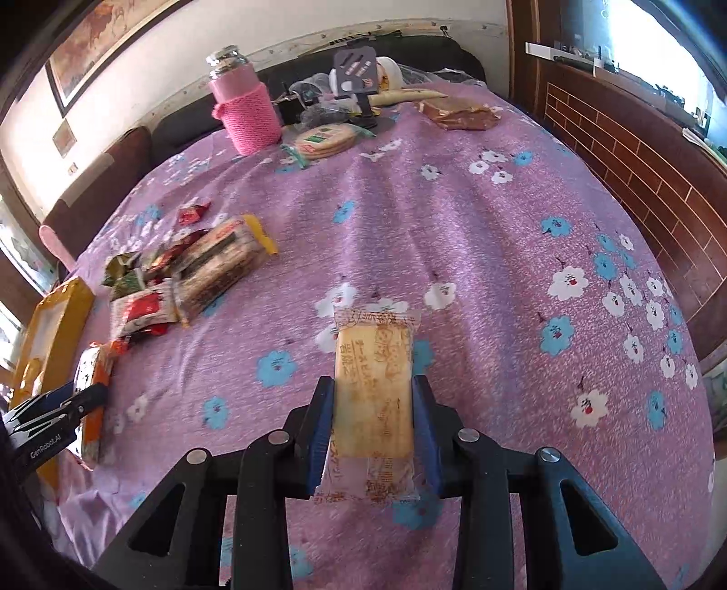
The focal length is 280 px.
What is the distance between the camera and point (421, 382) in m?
0.11

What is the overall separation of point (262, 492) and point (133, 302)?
0.709 ft

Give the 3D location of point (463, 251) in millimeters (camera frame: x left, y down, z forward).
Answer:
(-59, -39, 170)

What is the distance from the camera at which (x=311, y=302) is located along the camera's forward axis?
175 mm

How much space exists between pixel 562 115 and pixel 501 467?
1217mm

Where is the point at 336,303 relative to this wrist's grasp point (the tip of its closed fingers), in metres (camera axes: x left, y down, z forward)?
(0.022, -0.042, 0.040)

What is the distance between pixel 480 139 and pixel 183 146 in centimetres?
164.9

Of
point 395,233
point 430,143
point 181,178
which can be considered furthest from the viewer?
point 181,178

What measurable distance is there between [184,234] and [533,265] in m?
0.34

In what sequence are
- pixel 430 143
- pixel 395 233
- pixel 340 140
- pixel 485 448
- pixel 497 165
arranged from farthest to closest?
pixel 340 140 → pixel 430 143 → pixel 497 165 → pixel 395 233 → pixel 485 448

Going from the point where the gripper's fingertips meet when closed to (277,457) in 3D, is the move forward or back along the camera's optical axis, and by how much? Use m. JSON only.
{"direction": "back", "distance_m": 0.061}

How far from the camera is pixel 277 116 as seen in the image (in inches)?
13.19

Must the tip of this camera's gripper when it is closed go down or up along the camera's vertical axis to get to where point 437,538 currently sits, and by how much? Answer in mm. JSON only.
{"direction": "down", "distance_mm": 62}

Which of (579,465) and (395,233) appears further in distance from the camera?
(395,233)

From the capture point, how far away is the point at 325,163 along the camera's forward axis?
27.4 centimetres

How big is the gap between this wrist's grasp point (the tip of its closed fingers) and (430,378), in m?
0.03

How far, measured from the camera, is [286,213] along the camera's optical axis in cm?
23.0

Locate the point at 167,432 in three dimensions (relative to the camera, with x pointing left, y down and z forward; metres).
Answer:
(0.137, 0.081, 0.139)

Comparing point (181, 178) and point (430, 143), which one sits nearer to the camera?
point (430, 143)

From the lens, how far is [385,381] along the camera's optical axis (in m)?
0.12

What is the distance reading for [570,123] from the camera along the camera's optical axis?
0.65 meters

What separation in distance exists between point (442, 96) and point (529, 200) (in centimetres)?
35.1

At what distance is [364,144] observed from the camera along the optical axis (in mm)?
286

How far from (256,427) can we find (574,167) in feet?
1.14

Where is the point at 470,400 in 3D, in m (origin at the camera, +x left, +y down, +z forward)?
(-0.048, 0.042, 0.123)

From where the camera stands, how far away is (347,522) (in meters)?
0.10
